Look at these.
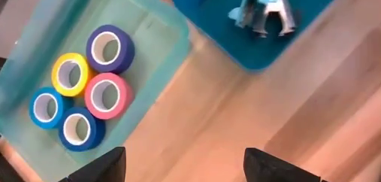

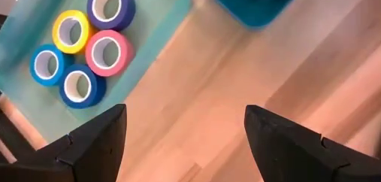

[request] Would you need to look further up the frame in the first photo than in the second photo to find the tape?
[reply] No.
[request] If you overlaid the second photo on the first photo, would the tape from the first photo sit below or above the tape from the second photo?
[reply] Below.
